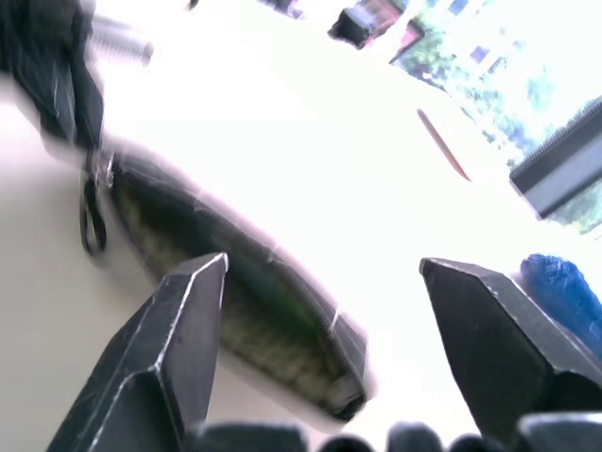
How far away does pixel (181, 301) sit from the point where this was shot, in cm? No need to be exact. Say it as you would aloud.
Seven centimetres

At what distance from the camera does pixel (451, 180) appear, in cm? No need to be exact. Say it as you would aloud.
Fifty-four centimetres

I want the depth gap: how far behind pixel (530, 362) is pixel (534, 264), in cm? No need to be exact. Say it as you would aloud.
Thirty-four centimetres

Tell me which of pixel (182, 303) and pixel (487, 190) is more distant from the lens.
Pixel (487, 190)

